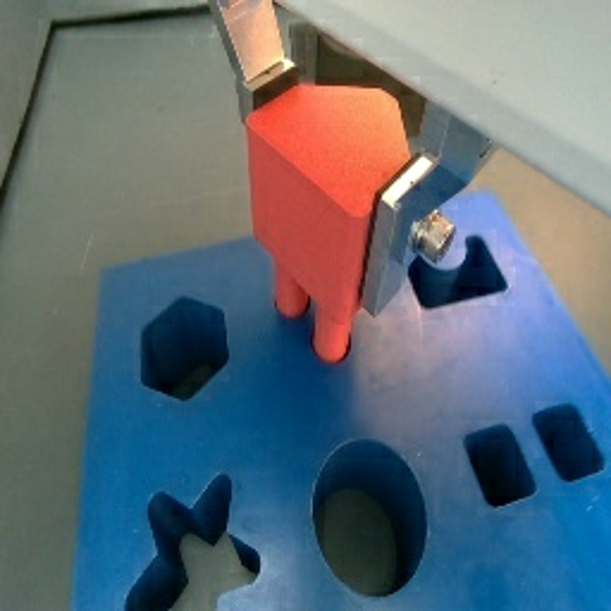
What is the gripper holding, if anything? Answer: It is holding a red block with two round pegs on its underside.
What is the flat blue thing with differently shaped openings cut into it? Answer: It is a shape-sorting board with holes for matching pieces.
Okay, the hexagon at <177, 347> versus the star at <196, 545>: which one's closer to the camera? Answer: the star
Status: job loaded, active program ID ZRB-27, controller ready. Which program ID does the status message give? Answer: The active program ID is ZRB-27.
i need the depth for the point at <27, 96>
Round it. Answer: 34 cm
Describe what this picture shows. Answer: A robot gripper holds a red piece with two round pegs at a blue board that has cutouts of various shapes, on a grey surface.
